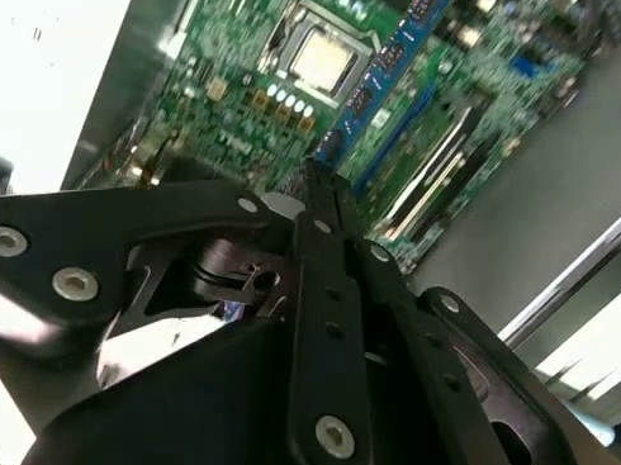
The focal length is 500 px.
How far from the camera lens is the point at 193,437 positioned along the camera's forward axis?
2.52 inches

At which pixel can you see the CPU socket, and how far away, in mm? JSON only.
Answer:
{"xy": [323, 52], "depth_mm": 338}

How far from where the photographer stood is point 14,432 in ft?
0.223

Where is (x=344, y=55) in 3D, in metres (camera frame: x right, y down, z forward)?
(0.022, -0.120, 0.339)

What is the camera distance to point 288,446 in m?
0.062

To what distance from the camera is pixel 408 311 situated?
105 mm

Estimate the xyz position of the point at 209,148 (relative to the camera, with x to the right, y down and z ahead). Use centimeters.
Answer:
(-7.7, -6.4, 37.9)

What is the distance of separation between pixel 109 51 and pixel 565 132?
11.25 inches

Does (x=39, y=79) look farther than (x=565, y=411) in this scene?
Yes

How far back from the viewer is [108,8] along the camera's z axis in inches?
7.74

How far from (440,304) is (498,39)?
10.90 inches

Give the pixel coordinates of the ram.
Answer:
(393, 47)

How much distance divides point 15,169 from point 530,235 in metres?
0.296

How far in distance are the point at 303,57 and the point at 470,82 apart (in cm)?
11.8

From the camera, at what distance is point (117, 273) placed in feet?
0.259

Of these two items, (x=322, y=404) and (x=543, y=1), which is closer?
(x=322, y=404)

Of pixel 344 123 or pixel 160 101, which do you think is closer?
pixel 344 123

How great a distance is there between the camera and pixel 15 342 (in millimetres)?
69

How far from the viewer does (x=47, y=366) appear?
72mm
